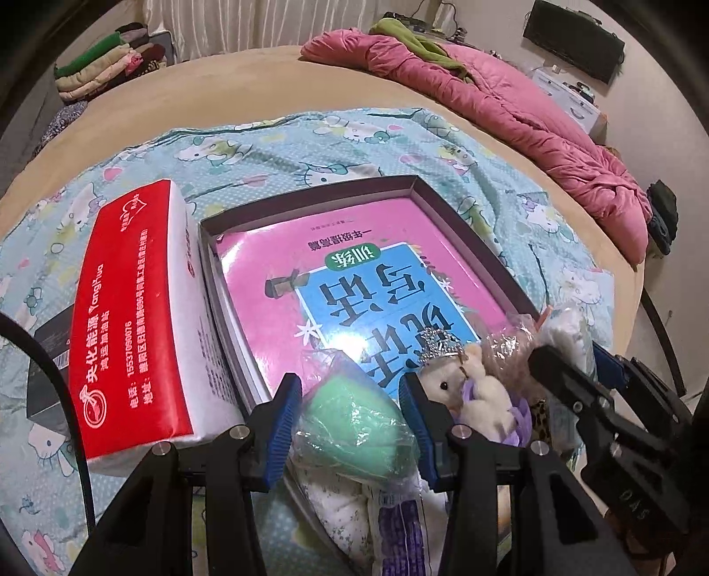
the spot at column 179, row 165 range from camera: 274 mm
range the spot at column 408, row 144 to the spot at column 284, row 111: 229 mm
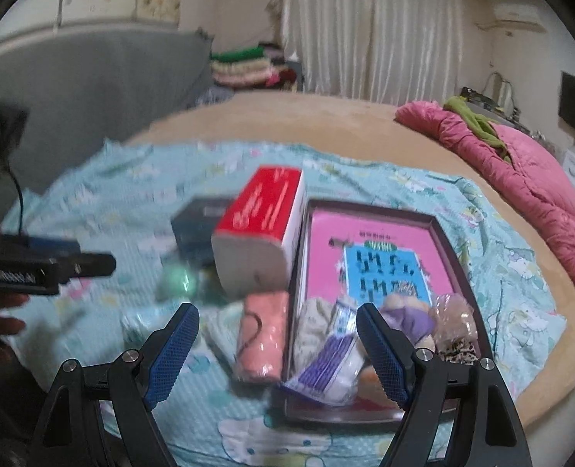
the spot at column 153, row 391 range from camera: 57 mm
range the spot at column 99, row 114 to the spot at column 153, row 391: 987 mm
